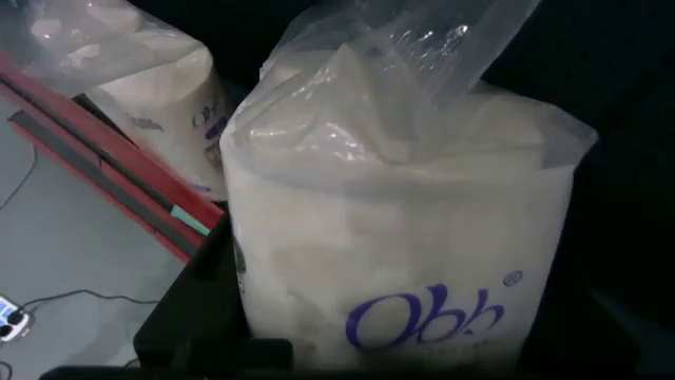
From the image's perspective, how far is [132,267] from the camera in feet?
4.216

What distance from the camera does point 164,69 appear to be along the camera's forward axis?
24.6cm

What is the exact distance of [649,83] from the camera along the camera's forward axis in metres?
0.321

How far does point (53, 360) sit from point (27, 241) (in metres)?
0.461

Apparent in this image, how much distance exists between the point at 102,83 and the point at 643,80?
0.460m

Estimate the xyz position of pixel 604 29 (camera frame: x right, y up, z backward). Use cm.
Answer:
(24.8, 14.9, -31.5)

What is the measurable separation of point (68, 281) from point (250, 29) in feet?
4.137

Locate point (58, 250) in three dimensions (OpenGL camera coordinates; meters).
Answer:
(-1.028, -0.221, -1.305)

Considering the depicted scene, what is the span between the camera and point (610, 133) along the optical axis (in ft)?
1.202

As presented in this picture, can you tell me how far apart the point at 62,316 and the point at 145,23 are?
4.410ft

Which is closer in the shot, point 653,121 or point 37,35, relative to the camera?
point 37,35

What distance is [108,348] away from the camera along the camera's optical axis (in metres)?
1.174

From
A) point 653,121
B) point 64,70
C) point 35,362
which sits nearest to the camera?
point 64,70

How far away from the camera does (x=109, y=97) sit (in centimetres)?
25.1

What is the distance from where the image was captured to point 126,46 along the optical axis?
0.827 feet

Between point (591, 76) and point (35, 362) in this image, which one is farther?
point (35, 362)

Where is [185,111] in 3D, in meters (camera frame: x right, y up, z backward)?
(-0.111, 0.060, -0.261)

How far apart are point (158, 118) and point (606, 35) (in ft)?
1.300

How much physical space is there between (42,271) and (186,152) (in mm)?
1386

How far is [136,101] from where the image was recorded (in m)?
0.246

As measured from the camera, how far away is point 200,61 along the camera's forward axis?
26.0cm

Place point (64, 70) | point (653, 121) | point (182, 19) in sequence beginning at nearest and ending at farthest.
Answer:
point (64, 70) < point (653, 121) < point (182, 19)
